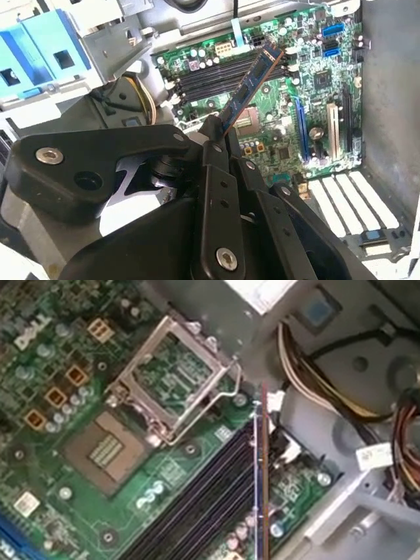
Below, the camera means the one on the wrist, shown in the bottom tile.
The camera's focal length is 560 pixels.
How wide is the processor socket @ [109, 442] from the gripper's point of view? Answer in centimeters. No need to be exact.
Something like 4 cm.
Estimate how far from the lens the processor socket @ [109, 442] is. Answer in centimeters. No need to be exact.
I'd say 35 cm.
